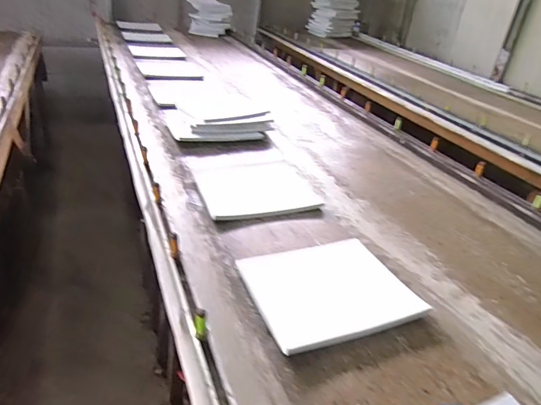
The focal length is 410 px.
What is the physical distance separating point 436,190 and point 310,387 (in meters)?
0.746

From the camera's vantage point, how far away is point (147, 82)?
1723mm

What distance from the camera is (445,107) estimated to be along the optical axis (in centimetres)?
168.7

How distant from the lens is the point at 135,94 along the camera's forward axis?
4.996ft

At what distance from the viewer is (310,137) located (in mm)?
1378

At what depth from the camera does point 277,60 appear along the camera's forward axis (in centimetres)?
231.7

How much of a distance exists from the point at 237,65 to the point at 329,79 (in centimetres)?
53.5

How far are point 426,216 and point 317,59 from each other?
1.658 metres

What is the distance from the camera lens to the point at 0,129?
1263 mm

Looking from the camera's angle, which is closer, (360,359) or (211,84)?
(360,359)

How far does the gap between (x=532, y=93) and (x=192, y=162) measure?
1976 mm

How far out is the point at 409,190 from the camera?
1.094 metres

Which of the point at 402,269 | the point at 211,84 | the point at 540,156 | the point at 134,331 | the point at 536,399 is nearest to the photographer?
the point at 536,399

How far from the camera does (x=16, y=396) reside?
1.370 meters

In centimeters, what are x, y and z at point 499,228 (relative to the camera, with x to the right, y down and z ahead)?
(54.7, 6.2, 96.8)

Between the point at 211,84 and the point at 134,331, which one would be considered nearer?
the point at 134,331

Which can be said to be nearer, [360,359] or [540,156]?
[360,359]

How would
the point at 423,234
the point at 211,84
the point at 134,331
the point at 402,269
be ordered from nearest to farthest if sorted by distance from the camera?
the point at 402,269 → the point at 423,234 → the point at 134,331 → the point at 211,84

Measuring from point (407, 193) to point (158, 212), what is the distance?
2.099ft

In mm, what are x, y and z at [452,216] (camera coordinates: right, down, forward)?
(441, 33, 981)

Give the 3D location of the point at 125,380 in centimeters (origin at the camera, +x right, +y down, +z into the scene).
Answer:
(-52.0, 63.8, 145.3)

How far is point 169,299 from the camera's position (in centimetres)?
66.7

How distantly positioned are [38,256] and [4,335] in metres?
0.421
